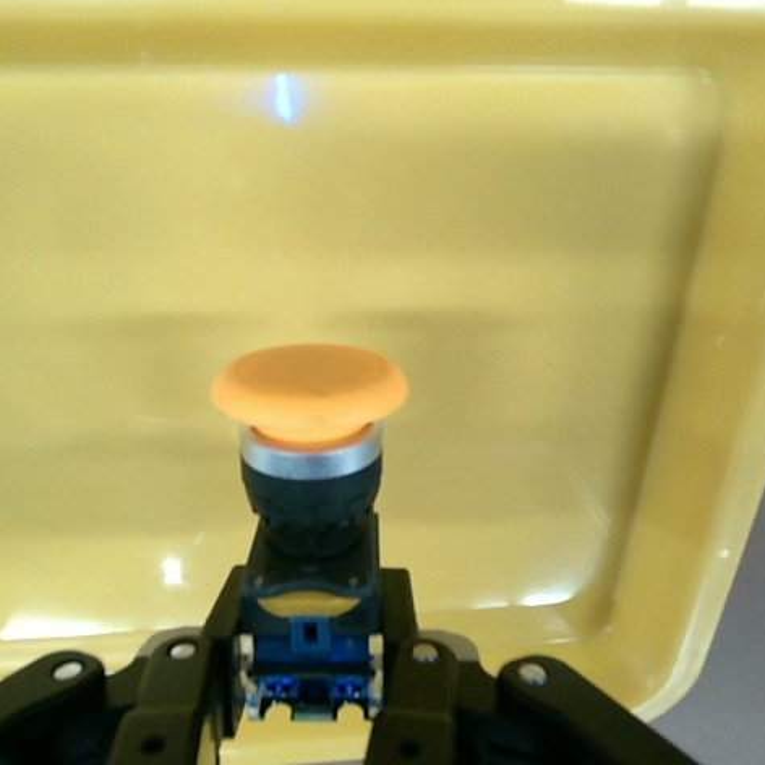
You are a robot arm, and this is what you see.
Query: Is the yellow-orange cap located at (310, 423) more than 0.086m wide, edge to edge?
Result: No.
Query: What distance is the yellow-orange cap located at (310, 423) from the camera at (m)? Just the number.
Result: 0.129
